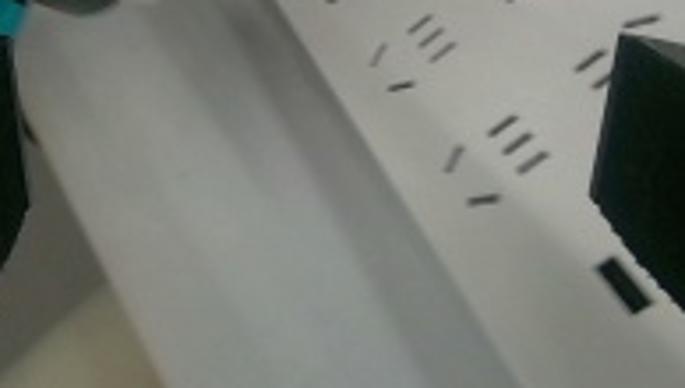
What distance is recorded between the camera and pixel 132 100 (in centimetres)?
30.8

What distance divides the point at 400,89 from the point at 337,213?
0.05 m

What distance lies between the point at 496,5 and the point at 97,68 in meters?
0.19

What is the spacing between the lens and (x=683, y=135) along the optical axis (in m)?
0.10

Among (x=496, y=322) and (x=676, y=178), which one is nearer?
(x=676, y=178)

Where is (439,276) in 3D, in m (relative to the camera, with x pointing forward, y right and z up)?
(0.218, 0.026, -0.022)

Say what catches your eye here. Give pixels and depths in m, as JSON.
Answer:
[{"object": "power strip", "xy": [492, 104], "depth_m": 0.195}]

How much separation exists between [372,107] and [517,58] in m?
0.04

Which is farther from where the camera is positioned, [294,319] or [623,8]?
[294,319]

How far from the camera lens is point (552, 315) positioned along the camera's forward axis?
17.0 centimetres

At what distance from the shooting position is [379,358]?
218 millimetres

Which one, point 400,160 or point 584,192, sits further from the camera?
point 400,160

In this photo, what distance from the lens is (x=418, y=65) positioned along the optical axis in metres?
0.21

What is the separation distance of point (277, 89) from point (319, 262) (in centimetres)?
6.9

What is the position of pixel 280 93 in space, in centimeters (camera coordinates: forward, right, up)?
(27.1, -2.3, 3.6)

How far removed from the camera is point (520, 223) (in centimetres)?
18.1

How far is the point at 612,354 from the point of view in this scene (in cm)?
16.2

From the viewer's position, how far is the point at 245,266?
0.821ft
